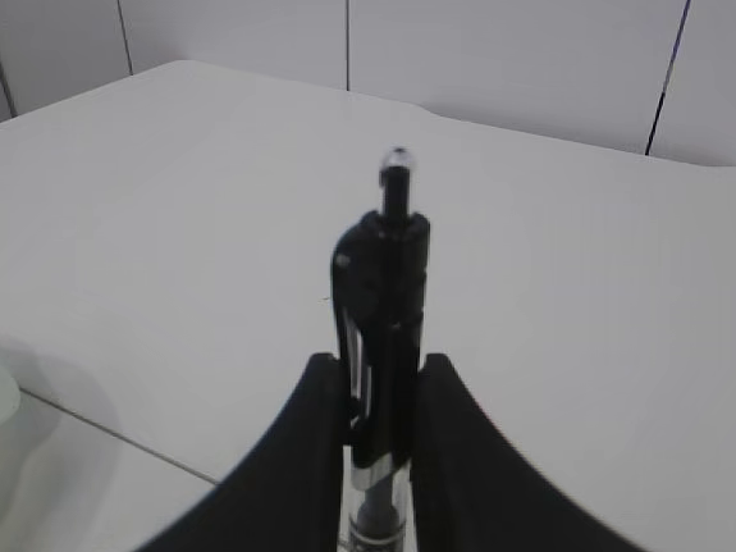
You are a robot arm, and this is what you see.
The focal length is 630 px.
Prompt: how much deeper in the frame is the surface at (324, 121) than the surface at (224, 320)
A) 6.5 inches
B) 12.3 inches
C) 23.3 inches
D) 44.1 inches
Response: B)

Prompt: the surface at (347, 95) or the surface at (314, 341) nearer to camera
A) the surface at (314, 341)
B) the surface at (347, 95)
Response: A)

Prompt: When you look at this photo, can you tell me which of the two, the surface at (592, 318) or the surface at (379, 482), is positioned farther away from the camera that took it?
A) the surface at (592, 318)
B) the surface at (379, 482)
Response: A)

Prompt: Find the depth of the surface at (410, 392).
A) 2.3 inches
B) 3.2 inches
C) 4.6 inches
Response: C)

